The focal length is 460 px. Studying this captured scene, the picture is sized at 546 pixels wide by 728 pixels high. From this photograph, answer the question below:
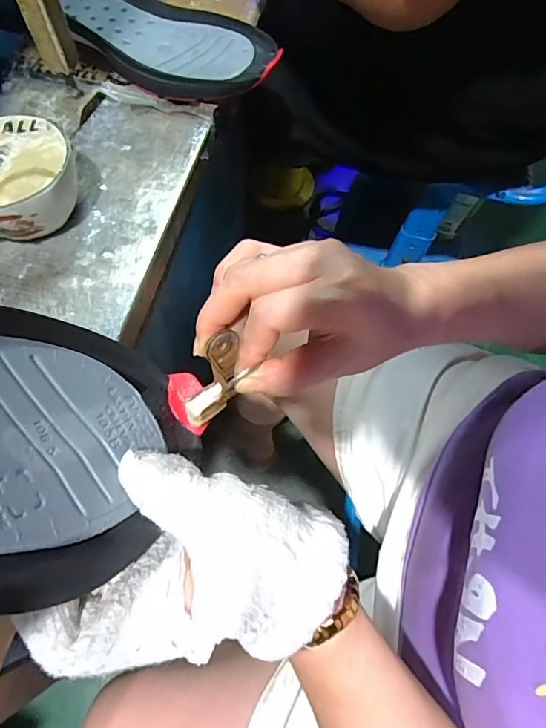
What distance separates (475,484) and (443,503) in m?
0.027

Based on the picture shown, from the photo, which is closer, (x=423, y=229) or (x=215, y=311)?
(x=215, y=311)

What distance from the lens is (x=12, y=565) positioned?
14.7 cm

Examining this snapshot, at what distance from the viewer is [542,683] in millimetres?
216

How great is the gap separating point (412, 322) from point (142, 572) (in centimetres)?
17.2

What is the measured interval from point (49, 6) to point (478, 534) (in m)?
0.509

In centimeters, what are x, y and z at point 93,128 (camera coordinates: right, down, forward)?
(-19.0, -25.0, 43.6)

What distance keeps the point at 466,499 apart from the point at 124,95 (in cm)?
49.2

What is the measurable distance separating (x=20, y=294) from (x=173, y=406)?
0.198 m

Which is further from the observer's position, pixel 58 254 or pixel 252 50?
pixel 252 50

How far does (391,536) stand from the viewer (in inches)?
16.02

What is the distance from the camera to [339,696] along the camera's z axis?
9.20 inches

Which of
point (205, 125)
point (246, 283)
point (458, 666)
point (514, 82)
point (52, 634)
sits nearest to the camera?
point (52, 634)

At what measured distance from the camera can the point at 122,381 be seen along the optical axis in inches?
9.66

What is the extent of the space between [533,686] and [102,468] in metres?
0.201

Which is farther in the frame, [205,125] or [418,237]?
[418,237]

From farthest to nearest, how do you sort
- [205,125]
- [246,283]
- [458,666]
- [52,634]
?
[205,125], [458,666], [246,283], [52,634]

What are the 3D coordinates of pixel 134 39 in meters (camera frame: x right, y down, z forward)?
(-0.153, -0.360, 0.446)

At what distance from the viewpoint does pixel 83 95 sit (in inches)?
16.74

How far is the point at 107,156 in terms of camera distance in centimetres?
42.0

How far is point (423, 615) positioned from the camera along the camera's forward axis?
0.333 metres

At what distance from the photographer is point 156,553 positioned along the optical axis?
0.209 m

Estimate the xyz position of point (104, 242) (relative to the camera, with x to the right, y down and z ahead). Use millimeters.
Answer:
(-150, -110, 383)
